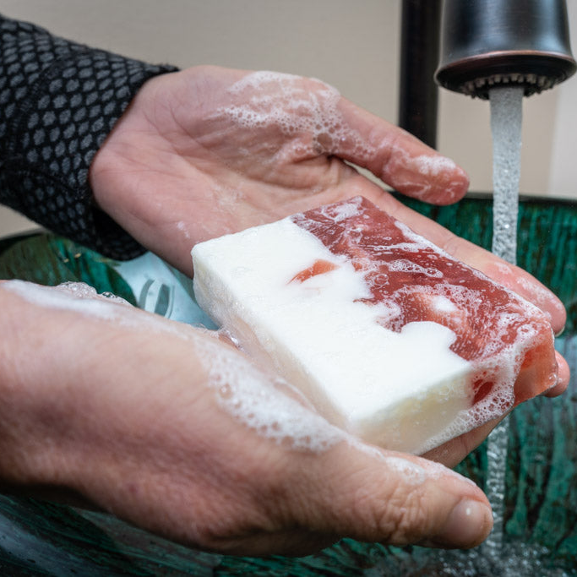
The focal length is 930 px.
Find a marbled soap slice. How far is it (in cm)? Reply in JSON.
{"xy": [377, 324], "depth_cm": 23.2}
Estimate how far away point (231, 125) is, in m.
0.32
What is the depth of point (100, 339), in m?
0.19
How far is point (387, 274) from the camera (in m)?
0.25
